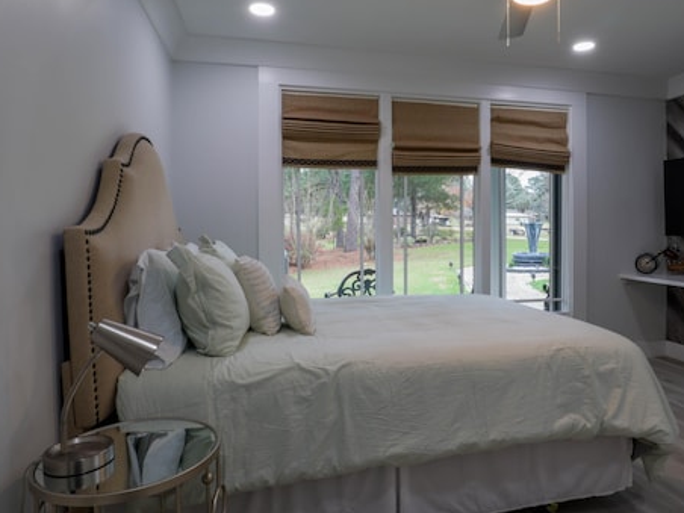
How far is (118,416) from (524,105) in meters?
3.59

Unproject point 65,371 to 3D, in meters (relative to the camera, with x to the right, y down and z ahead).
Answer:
(-0.85, 0.35, 1.55)

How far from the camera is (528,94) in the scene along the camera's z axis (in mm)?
3702

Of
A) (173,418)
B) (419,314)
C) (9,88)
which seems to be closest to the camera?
(9,88)

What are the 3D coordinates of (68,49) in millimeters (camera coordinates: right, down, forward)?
(-898, -693, 1601)

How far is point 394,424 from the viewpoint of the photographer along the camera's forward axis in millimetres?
1671

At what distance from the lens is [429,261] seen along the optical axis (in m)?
3.77

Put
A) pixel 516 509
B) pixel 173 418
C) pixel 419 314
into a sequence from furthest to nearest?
pixel 419 314 → pixel 516 509 → pixel 173 418

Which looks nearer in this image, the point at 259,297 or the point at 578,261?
the point at 259,297

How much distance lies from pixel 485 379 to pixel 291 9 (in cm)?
241

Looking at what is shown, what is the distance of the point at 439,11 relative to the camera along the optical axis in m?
2.70

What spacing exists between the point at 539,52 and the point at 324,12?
170 centimetres

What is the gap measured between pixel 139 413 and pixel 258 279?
681 millimetres

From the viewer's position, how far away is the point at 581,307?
12.7ft

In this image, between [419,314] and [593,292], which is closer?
[419,314]

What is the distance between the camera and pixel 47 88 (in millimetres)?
1458

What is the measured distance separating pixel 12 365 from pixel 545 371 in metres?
1.72

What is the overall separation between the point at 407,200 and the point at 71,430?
272cm

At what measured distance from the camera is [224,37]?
3.26 meters

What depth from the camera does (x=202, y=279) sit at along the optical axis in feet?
5.78

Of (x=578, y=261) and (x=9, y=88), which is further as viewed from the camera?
(x=578, y=261)

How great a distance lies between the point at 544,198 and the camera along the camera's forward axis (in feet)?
13.0

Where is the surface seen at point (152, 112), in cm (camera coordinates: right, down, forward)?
(-108, -84, 275)
